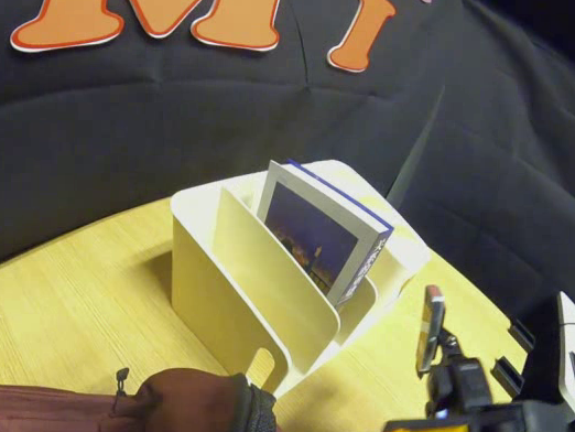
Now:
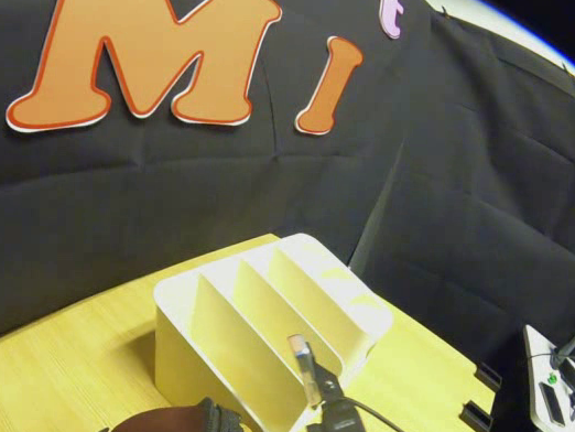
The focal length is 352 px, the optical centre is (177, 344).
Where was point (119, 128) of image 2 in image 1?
[134, 47]
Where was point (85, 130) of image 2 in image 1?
[96, 48]
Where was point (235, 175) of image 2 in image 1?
[263, 99]
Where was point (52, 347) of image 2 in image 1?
[65, 269]
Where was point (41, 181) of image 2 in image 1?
[50, 96]
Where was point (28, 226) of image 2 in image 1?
[37, 142]
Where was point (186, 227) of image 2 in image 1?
[211, 149]
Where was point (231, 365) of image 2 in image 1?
[255, 283]
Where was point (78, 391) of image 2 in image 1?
[90, 313]
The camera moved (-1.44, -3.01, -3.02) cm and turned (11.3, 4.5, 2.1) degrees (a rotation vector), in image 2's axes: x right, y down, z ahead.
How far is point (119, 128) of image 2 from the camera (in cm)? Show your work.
In image 1: (134, 47)
Lens distortion: too large to triangulate
Depth by eye ≈ 35.6 cm
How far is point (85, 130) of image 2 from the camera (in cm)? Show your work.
In image 1: (96, 48)
Lens distortion: too large to triangulate
Depth by eye ≈ 33.2 cm
